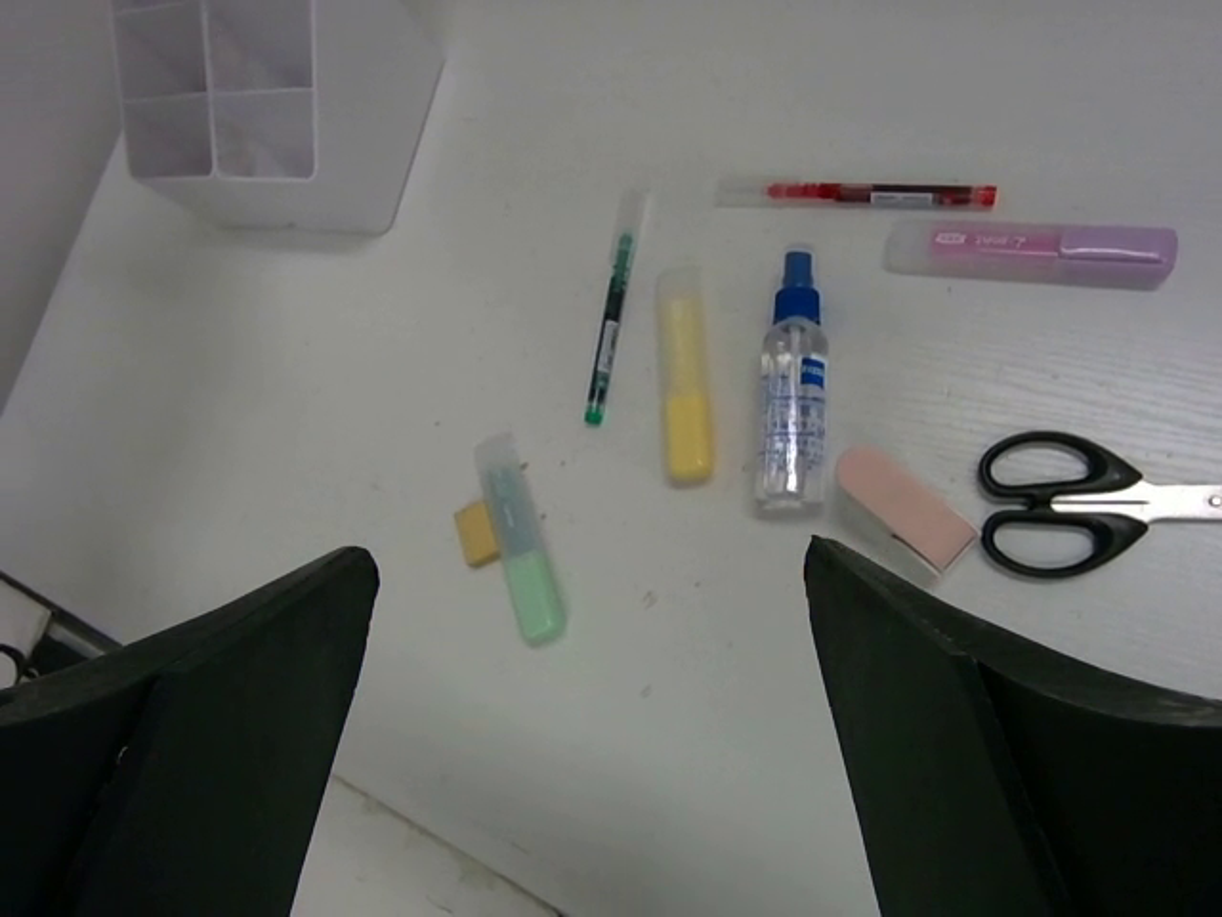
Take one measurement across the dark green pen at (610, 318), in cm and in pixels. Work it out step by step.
Physical size ≈ 14.4 cm
Edge pixels: (589, 425), (636, 190)
Apparent size = √((636 − 589)² + (425 − 190)²) = 240 px
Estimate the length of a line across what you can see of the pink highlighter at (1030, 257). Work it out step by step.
Physical size ≈ 2.6 cm
Edge pixels: (1030, 279), (1032, 223)
Apparent size = √((1032 − 1030)² + (279 − 223)²) = 56 px
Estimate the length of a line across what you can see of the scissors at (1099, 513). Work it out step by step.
Physical size ≈ 5.1 cm
Edge pixels: (1099, 446), (1099, 566)
Apparent size = 566 − 446 = 120 px
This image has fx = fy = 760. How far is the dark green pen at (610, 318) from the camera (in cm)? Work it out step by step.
Depth = focal length × physical size ÷ apparent size = 760 × 14.4 ÷ 240 = 45.6 cm
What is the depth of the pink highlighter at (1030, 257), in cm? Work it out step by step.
Depth = focal length × physical size ÷ apparent size = 760 × 2.6 ÷ 56 = 35.3 cm
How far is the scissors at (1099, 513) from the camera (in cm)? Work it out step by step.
Depth = focal length × physical size ÷ apparent size = 760 × 5.1 ÷ 120 = 32.3 cm
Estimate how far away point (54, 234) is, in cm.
69.0
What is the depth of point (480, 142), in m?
0.50
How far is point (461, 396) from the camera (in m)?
0.46
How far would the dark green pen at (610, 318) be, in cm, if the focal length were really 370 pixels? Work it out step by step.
Depth = focal length × physical size ÷ apparent size = 370 × 14.4 ÷ 240 = 22.2 cm
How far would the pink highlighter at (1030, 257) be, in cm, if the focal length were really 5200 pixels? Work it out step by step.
Depth = focal length × physical size ÷ apparent size = 5200 × 2.6 ÷ 56 = 241.4 cm
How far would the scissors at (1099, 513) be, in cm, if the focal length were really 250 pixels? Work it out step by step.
Depth = focal length × physical size ÷ apparent size = 250 × 5.1 ÷ 120 = 10.6 cm
